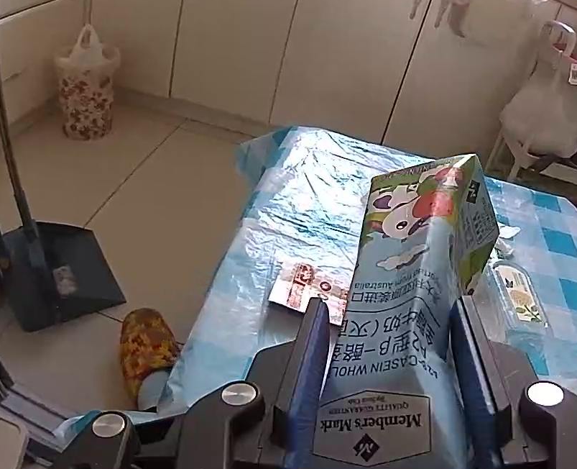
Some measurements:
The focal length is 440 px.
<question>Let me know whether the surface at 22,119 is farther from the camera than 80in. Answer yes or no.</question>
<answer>No.</answer>
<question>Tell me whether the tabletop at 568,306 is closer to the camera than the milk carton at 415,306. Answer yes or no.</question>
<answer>No.</answer>
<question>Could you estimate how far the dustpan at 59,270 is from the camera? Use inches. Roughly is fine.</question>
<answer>35</answer>
